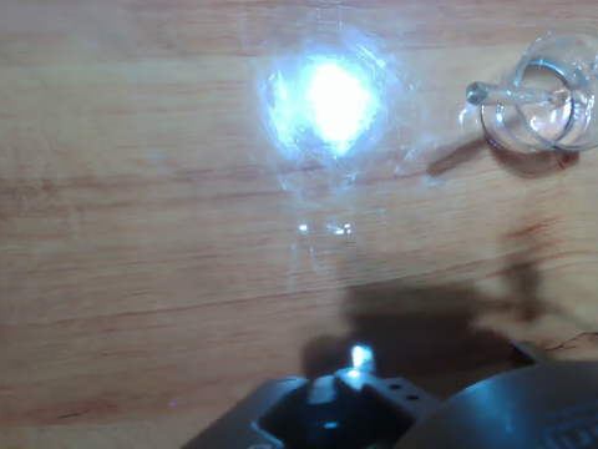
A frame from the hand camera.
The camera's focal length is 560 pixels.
<question>How far does the spot at pixel (500,354) lie from the point of view of this shot? Answer in a sentence.</question>
<answer>The spot at pixel (500,354) appears at a camera distance of 0.422 metres.</answer>
<question>Looking at this photo, what's the depth of the spot at pixel (8,351)? Use a full sentence.</question>
<answer>The distance between the camera and the spot at pixel (8,351) comes out to 0.451 metres.</answer>
<question>How much distance separates the camera from the spot at pixel (125,125)? Answer in a sentence.</question>
<answer>The spot at pixel (125,125) has a depth from the camera of 0.432 metres.</answer>
<question>What distance is the spot at pixel (475,257) from the camera at? Answer in a sentence.</question>
<answer>The z-distance from the camera to the spot at pixel (475,257) is 0.419 metres.</answer>
<question>Quick one: depth of the spot at pixel (163,223)? Answer in a sentence.</question>
<answer>Seen from the camera, the spot at pixel (163,223) lies at a depth of 0.435 metres.</answer>
<question>need distance the spot at pixel (160,96) to the spot at pixel (125,125)
Answer in a sentence.</question>
<answer>The spot at pixel (160,96) and the spot at pixel (125,125) sit about 0.034 metres from each other.</answer>
<question>Tell me how far into the scene the spot at pixel (455,31) sits, measured from the camera. Answer in a sentence.</question>
<answer>Along the camera's viewing axis, the spot at pixel (455,31) is 0.408 metres out.</answer>
<question>Camera-to-spot at pixel (160,96) range? Answer in a sentence.</question>
<answer>Looking through the camera, the spot at pixel (160,96) is about 0.429 metres away.</answer>
